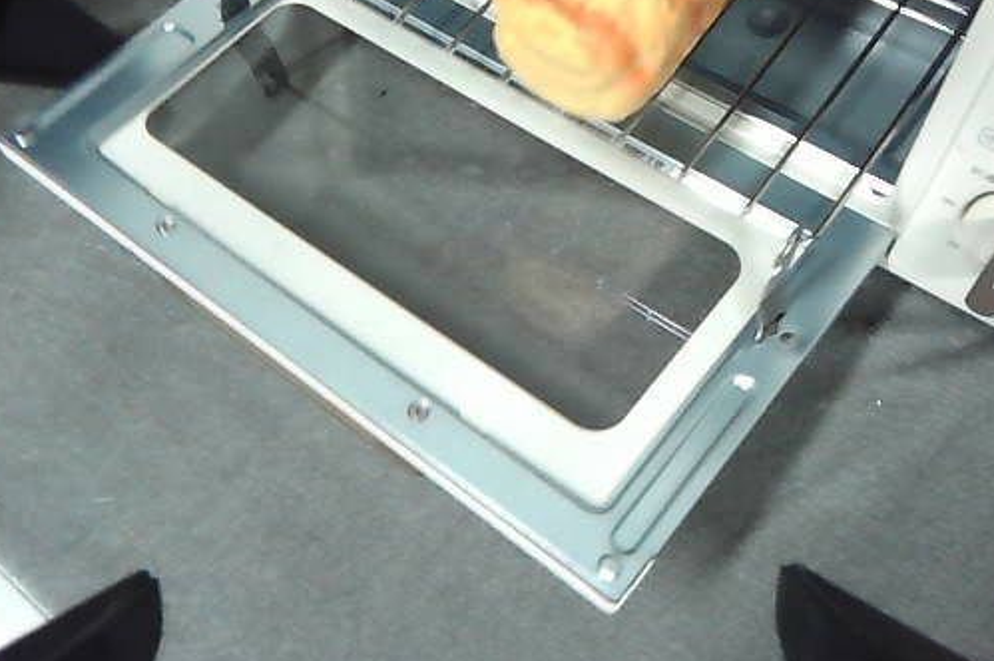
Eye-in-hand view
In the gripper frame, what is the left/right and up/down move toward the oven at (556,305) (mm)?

right: 35, then down: 30

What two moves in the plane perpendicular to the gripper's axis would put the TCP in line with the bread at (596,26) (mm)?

right: 36, then up: 74

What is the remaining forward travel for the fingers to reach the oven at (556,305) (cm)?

24.3

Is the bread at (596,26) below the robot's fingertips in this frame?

no

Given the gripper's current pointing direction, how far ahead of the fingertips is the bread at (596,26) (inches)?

6.7

